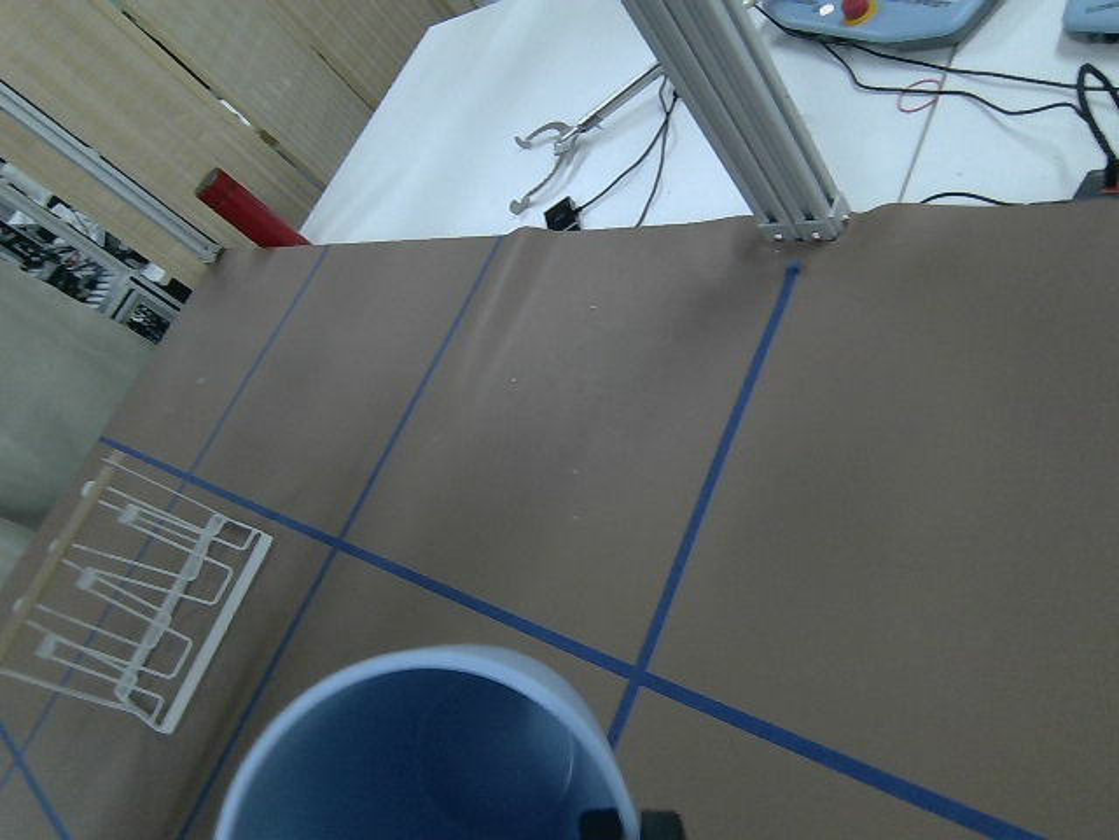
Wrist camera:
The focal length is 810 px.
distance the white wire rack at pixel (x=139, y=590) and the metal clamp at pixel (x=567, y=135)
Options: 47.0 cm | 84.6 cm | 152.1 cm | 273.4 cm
84.6 cm
